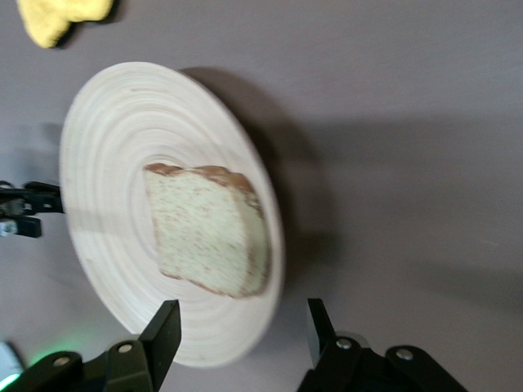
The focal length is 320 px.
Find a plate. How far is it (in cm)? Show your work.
Location: (139, 114)
Edges: (122, 63), (222, 364)
Size in the image = √((222 − 122)² + (364 − 63)²) = 317 px
Physical size ≈ 28.7 cm
Depth = focal length × physical size ÷ size in the image = 320 × 28.7 ÷ 317 = 29.0 cm
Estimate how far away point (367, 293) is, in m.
0.25
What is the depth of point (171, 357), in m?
0.14
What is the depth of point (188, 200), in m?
0.28
